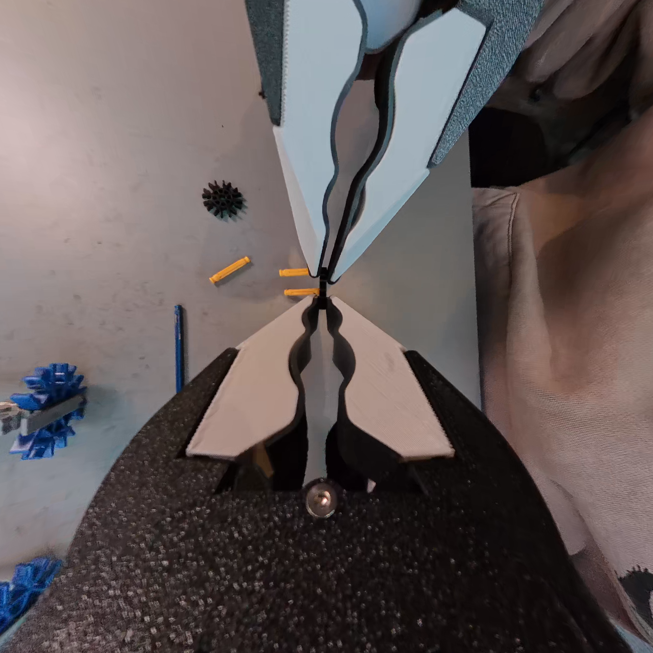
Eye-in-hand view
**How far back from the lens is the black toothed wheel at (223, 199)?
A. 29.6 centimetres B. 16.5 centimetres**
B

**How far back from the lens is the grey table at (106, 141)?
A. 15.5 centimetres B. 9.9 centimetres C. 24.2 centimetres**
A

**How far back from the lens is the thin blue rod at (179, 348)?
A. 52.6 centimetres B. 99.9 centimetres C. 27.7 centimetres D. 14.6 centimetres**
D

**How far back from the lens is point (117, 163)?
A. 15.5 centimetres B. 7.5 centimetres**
A

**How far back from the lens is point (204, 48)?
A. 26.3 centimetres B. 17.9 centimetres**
B

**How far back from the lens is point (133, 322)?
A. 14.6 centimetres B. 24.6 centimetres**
A

